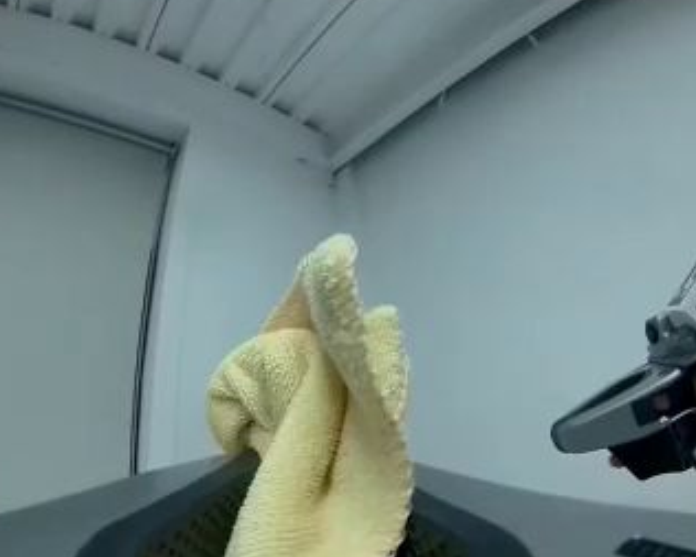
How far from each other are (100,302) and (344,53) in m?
1.733

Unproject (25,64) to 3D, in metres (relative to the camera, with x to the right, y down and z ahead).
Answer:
(-1.413, -1.006, 0.928)

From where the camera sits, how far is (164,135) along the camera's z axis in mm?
1539

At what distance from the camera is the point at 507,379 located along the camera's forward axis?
4.111 feet

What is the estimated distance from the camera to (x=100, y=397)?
3.422ft

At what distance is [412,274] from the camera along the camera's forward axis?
1.691 m

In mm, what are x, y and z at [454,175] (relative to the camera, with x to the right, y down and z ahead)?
(540, -514, 1624)

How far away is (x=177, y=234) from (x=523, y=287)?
146.2 centimetres

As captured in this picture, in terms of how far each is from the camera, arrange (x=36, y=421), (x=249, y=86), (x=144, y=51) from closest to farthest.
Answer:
(x=36, y=421), (x=144, y=51), (x=249, y=86)

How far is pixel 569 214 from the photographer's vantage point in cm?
121.1

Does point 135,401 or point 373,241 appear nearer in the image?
point 135,401

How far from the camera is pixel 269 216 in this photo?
1.720m

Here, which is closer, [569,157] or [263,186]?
[569,157]

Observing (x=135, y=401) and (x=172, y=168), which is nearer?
(x=135, y=401)

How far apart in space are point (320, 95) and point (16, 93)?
1664 mm

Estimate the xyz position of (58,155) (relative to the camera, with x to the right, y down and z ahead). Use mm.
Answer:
(-1340, -605, 1162)

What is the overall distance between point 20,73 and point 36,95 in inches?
5.68

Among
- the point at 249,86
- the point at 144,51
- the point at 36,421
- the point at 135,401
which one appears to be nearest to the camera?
the point at 36,421

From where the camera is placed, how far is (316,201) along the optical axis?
6.604 feet

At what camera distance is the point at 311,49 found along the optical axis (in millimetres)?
1554

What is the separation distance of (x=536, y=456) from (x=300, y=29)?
214.6cm

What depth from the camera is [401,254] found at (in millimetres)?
1764

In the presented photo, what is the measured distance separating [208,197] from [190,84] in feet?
2.248
